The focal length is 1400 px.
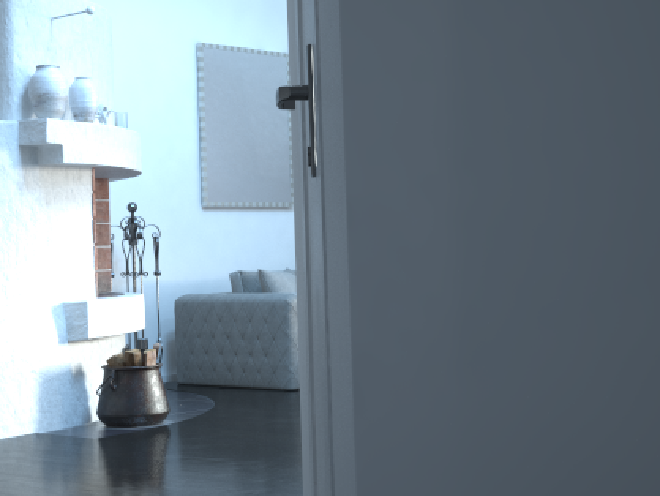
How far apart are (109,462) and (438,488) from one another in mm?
4654

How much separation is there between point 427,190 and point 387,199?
2.1 inches

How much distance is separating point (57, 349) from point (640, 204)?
6192 mm

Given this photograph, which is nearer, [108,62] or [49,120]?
[49,120]

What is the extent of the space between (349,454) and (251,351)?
7398 millimetres

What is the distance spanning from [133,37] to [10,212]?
2.83 metres

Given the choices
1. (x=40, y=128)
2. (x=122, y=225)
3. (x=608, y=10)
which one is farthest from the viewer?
(x=122, y=225)

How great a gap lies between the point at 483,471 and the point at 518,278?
8.1 inches

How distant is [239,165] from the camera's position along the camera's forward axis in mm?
10335

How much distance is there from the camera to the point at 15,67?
719 cm

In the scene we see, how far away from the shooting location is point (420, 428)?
59.9 inches

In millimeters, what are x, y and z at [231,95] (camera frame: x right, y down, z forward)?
(-729, -1125, 10296)

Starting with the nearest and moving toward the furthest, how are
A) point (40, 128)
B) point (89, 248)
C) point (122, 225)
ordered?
point (40, 128) < point (89, 248) < point (122, 225)

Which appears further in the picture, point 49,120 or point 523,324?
point 49,120

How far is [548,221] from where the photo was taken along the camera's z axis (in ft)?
4.63

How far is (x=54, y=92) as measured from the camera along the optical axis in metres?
7.13

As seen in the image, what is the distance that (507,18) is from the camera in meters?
1.44

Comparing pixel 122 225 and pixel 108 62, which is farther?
pixel 122 225

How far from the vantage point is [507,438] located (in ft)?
4.75

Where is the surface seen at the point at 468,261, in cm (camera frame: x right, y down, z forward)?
(15, 1, 147)

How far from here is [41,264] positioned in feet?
23.8

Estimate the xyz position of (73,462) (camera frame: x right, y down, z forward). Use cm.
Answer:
(-110, 92, 603)

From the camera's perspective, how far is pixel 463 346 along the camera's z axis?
58.3 inches
